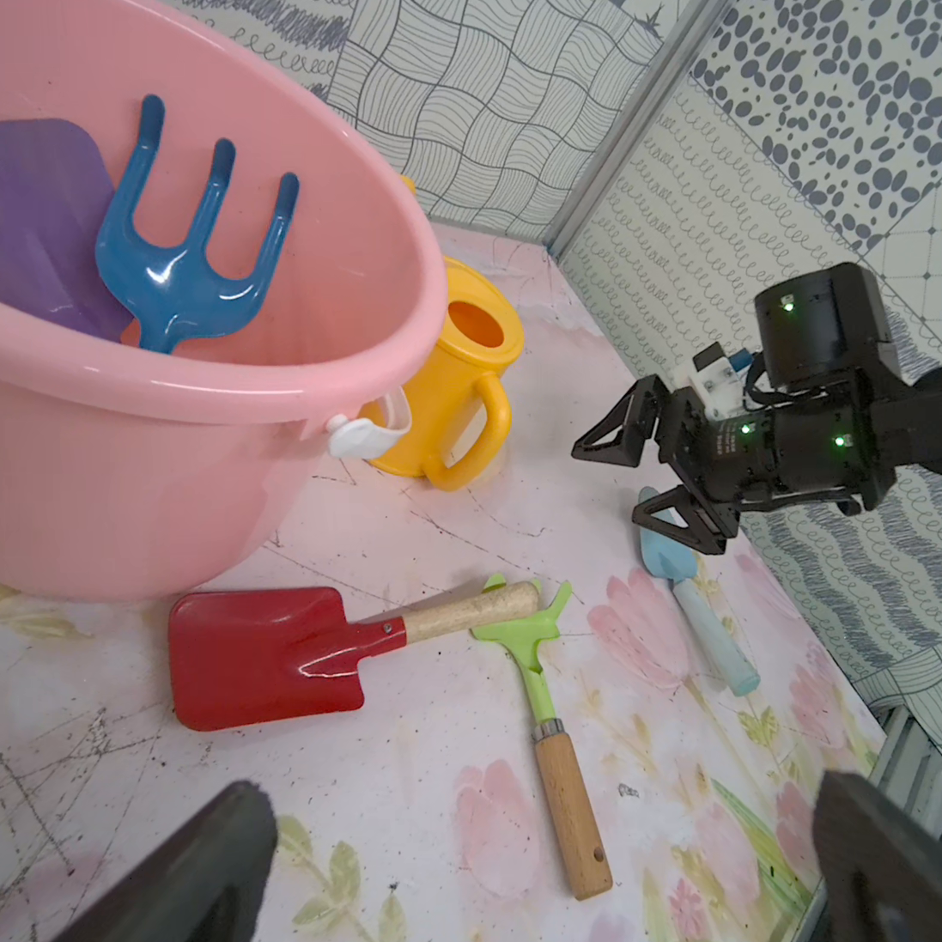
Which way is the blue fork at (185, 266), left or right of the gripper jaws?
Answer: left
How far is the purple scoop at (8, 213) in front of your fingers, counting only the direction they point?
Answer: 20.3 centimetres
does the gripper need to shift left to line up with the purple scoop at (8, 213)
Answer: yes
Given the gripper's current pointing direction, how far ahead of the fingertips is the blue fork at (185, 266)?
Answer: 23.2 centimetres
